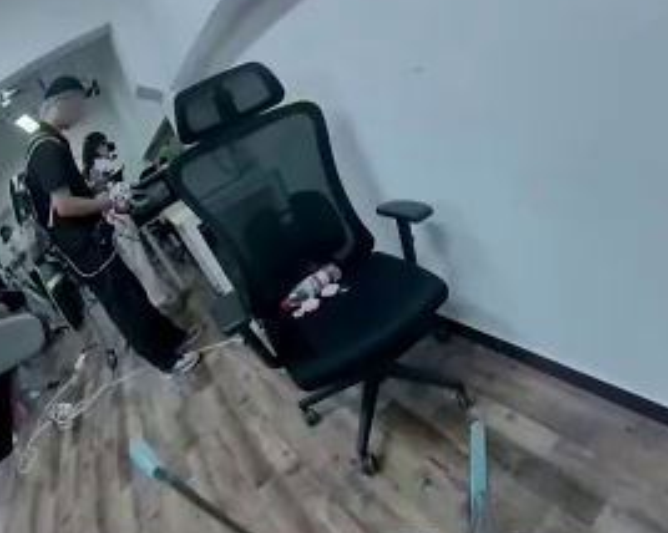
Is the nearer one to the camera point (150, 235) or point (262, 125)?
point (262, 125)

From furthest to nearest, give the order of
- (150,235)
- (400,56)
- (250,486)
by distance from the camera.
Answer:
(150,235) → (250,486) → (400,56)

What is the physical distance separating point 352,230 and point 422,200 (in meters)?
0.278

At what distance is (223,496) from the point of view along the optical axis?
4.337 feet

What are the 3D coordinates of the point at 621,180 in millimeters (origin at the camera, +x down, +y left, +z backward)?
(-204, -547, -608)

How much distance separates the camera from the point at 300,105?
4.364 feet

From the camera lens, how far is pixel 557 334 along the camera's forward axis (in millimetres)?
977

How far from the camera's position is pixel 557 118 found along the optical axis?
0.684 meters

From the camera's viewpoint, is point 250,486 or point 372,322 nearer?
point 372,322

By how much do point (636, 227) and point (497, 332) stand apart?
2.387ft

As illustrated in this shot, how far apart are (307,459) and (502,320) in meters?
0.869

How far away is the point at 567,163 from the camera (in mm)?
710

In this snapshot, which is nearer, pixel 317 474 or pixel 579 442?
pixel 579 442

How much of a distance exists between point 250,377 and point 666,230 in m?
1.871

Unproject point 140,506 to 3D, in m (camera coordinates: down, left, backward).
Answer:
(0.986, 0.939, -1.497)

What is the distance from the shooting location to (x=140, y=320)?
2.301 meters

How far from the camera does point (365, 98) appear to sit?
1.232 metres

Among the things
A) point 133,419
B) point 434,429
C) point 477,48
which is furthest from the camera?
point 133,419

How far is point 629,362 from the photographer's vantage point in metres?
0.764

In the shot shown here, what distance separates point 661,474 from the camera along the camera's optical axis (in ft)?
1.990

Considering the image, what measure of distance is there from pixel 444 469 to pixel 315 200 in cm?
97.9

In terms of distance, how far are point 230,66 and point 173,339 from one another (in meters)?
1.645

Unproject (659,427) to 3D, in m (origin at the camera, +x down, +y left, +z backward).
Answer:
(0.430, -0.894, -0.714)
